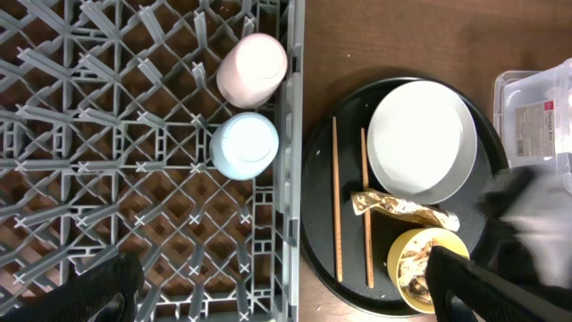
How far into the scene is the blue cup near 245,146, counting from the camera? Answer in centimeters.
That's 28.0 centimeters.
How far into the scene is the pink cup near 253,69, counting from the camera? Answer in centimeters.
That's 30.0 centimeters.
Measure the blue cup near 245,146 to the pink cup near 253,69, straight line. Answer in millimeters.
That's roughly 83 millimeters.
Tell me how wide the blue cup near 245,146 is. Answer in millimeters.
Around 75 millimeters, I'd say.
